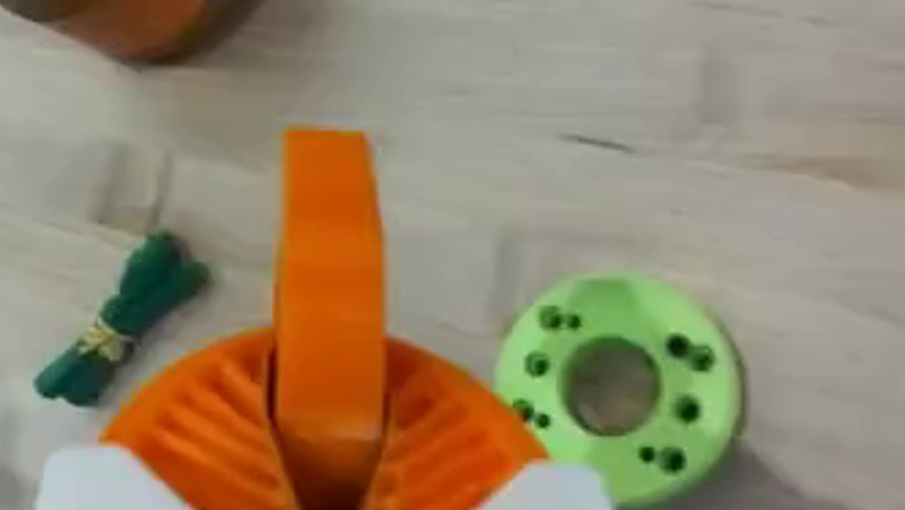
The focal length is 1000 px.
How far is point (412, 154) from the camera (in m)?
0.457
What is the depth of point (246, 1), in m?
0.517
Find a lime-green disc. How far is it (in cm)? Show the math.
Location: (655, 462)
Endpoints: (527, 311), (725, 451)
Apparent size = sqrt((725 - 527)^2 + (451 - 311)^2) = 242 px
Real size: about 8.8 cm
Depth = focal length * real size / apparent size = 1000 * 8.8 / 242 = 36.4 cm
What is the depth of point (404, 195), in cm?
45.5
